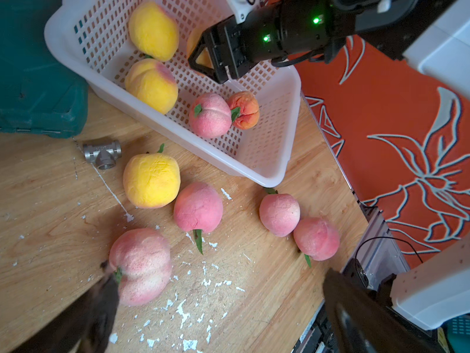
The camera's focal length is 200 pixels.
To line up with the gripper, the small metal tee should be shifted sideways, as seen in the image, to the right.
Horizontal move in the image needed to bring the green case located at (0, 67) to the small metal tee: right.
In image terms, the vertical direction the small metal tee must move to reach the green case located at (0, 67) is up.
